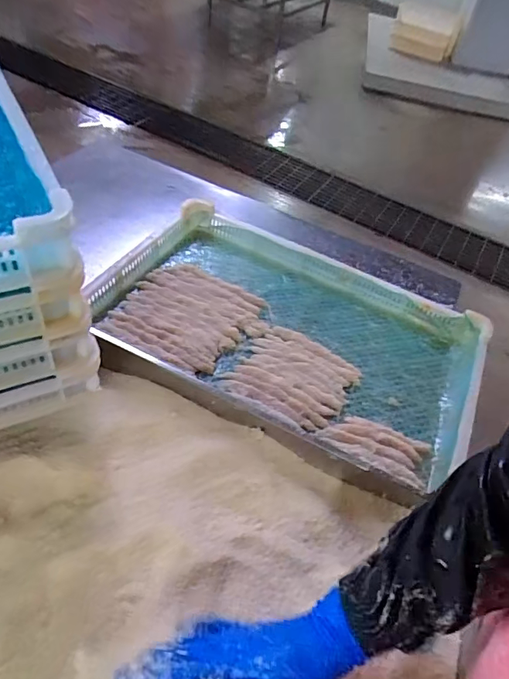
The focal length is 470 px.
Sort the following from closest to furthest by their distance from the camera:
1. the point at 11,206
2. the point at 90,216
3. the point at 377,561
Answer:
the point at 377,561 < the point at 11,206 < the point at 90,216

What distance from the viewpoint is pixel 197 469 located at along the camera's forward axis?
21.94 inches

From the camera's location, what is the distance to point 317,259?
0.859 metres

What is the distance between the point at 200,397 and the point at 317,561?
9.16 inches

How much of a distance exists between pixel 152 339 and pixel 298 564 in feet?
1.231

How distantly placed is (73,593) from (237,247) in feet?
2.103

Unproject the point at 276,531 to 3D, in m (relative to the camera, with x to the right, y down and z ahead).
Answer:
(0.025, 0.217, 0.526)

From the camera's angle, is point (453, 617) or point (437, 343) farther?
point (437, 343)

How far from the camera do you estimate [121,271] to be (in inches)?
30.35

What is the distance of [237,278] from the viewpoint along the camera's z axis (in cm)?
84.7

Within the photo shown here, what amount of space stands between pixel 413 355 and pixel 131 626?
1.865ft

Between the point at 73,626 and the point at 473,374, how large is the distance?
24.93 inches

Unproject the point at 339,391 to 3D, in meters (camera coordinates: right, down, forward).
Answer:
(0.127, 0.077, 0.690)

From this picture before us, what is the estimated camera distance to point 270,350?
0.721 meters

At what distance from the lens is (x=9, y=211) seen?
44.3 cm

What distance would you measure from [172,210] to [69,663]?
0.816 meters

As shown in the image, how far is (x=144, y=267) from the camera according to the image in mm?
818

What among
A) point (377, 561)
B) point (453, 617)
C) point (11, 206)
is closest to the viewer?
point (453, 617)

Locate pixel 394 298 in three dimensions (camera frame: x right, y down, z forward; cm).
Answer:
(25.4, -7.5, 84.2)

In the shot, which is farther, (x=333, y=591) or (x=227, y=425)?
(x=227, y=425)

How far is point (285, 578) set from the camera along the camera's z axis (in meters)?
0.494

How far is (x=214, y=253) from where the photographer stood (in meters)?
0.892

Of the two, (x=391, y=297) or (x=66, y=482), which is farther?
(x=391, y=297)
